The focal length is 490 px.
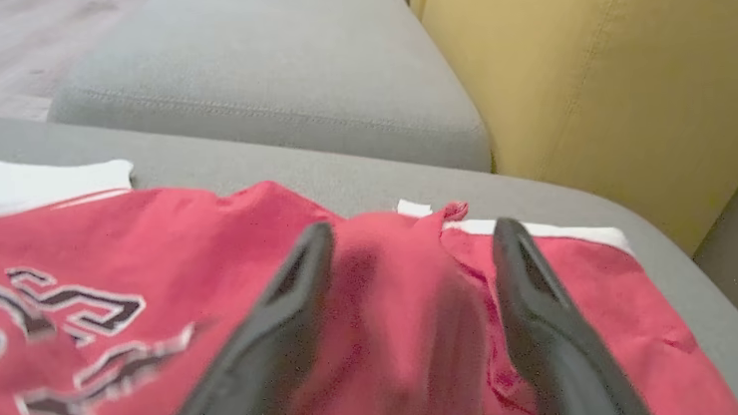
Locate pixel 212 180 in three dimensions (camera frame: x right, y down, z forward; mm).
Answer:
(-116, -21, 378)

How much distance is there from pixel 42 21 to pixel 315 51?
4.679ft

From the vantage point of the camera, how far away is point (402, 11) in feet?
3.531

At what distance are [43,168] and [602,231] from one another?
1.281ft

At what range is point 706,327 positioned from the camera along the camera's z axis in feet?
1.148

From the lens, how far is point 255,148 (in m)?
0.442

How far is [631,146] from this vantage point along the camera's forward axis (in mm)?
574

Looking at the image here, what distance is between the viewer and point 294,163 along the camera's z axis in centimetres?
42.8

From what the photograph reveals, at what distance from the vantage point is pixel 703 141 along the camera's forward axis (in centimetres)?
56.8

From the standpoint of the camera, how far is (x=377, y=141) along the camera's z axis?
65.1 cm

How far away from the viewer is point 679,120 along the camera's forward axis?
21.73 inches

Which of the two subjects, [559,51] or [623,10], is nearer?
[623,10]

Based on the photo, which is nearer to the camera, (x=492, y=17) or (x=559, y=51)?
(x=559, y=51)

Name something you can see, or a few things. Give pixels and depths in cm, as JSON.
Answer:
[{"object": "garment", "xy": [18, 295], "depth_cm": 20.5}]

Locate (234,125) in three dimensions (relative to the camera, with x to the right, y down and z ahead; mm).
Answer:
(-165, -102, 620)

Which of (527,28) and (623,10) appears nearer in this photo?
(623,10)

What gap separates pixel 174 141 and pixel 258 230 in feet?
0.582

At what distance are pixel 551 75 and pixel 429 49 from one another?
1.121 feet
